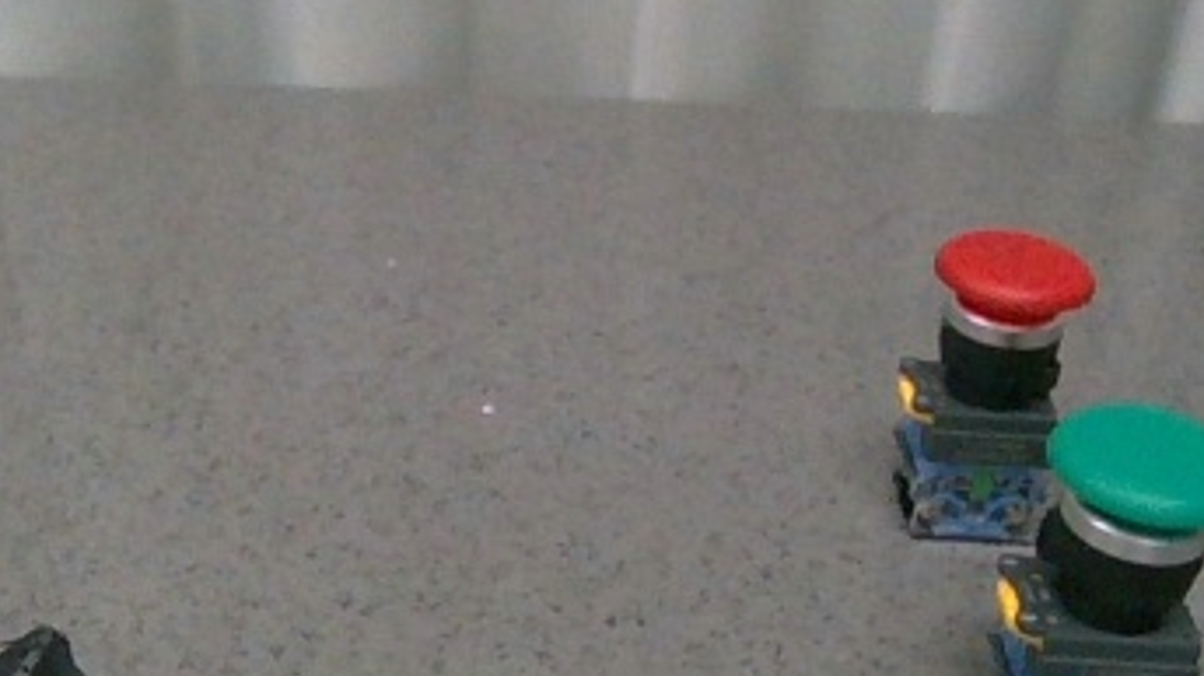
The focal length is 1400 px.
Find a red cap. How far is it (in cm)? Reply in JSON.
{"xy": [1009, 274], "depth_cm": 34.0}
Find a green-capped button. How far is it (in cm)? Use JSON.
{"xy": [1149, 467], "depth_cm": 26.4}
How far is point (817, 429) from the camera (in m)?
0.422
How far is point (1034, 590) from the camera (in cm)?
28.9
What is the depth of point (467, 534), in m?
0.371
